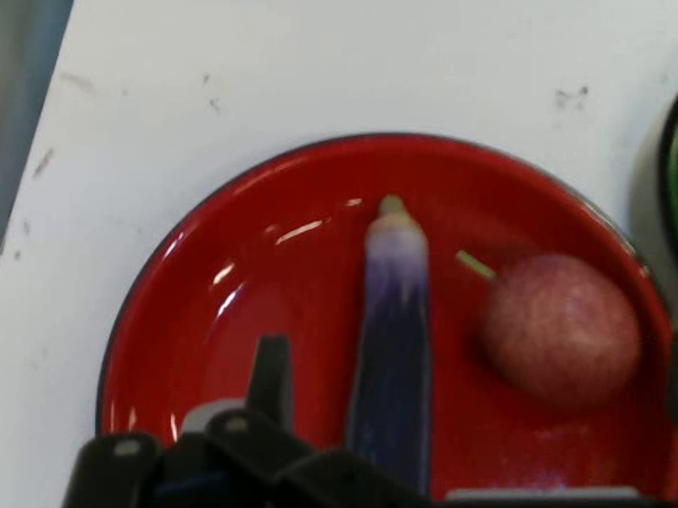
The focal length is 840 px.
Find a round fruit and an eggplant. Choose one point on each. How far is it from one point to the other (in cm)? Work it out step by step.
Round fruit: at (561, 332), depth ~ 33.1 cm
Eggplant: at (390, 419), depth ~ 33.8 cm
Offset across the image ~ 7.5 cm
Depth offset = 33.8 - 33.1 = 0.7 cm
Straight-line distance = sqrt(offset across the image**2 + depth offset**2) = sqrt(7.5**2 + 0.7**2) = 7.5 cm
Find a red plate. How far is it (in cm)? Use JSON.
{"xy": [265, 259], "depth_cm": 41.4}
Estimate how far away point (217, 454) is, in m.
0.125
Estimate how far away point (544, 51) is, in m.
0.459
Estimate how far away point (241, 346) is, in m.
0.397
